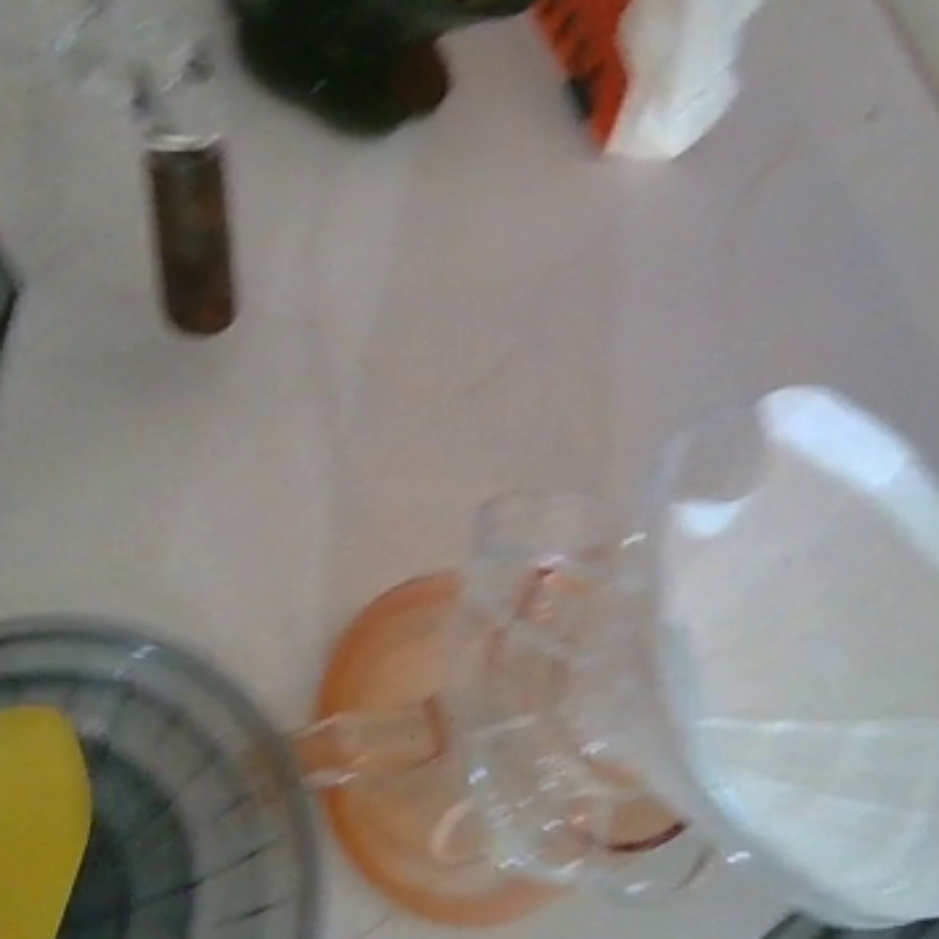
(1) To widen the gap between the brown-filled vial and the jug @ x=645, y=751 by moving only the jug, should it be shoved left or right in the image?
Solution: right
(2) Would a hand coming straight in from the right edge of the frame pass the jug's horizontal position before reaching the brown-filled vial's?
Solution: yes
(3) In pixel coordinates where y counts downward from the top row, which of the jug or the brown-filled vial has the smaller y value?
Solution: the brown-filled vial
